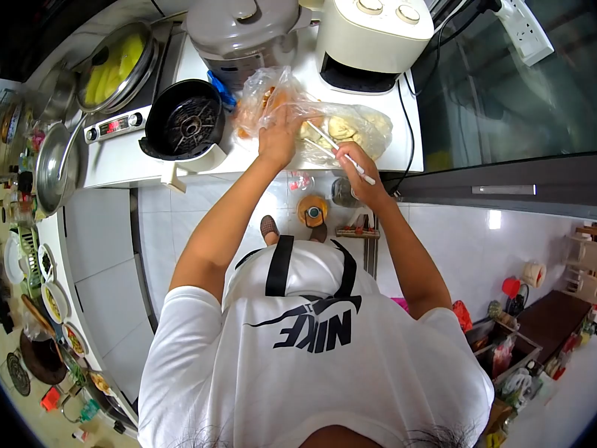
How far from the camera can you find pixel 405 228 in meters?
0.40

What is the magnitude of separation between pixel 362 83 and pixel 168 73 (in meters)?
0.60

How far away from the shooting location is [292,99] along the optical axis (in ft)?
1.63

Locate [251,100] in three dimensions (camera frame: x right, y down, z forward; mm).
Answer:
(-112, -283, 468)

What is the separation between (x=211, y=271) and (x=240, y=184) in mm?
156

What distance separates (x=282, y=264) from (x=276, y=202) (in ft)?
3.31

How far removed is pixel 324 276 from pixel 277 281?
0.251 ft

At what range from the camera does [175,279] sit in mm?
292

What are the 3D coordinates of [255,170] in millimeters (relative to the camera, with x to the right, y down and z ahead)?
(-76, -93, 394)

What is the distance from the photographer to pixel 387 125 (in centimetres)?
51.3

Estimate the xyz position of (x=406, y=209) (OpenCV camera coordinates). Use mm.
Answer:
(733, -93, 1435)

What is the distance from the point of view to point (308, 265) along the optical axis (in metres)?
0.38

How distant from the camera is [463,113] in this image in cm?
57.1

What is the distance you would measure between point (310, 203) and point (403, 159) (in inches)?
24.51

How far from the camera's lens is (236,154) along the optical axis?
1.919 ft

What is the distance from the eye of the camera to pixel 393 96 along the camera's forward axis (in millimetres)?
569

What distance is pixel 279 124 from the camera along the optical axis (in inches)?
17.84
